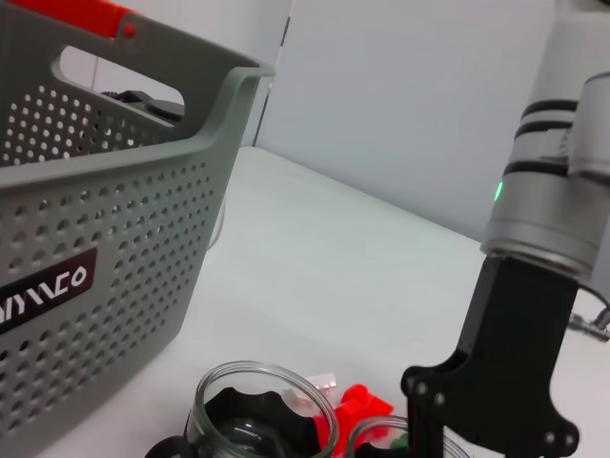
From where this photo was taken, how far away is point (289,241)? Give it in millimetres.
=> 635 mm.
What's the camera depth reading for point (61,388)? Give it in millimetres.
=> 271 mm.
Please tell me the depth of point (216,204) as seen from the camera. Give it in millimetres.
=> 359 mm.
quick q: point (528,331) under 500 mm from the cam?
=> Yes.
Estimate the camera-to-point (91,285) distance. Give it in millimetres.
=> 258 mm.
